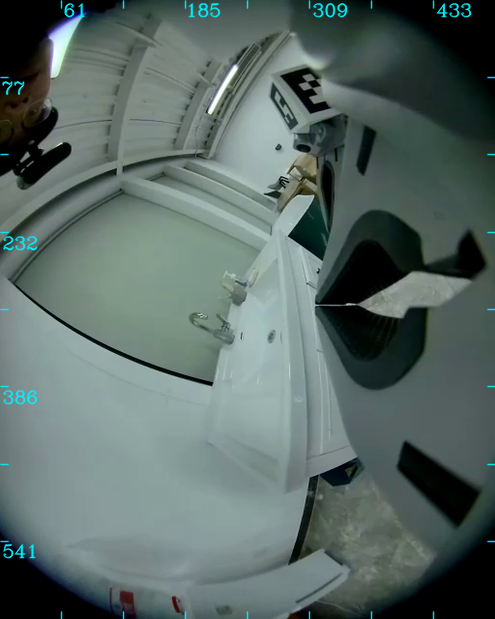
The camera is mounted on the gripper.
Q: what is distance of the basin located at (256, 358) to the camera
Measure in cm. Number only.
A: 69.5
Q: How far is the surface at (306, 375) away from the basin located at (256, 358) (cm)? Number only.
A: 37.2
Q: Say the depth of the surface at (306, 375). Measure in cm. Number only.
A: 34.7
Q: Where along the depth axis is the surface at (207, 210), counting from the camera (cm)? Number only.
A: 146.7
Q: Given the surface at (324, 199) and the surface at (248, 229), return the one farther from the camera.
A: surface at (248, 229)
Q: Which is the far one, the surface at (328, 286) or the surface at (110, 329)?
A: surface at (110, 329)
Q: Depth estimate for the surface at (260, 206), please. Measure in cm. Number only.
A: 220.5
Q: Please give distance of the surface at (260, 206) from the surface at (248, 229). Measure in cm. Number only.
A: 99.9
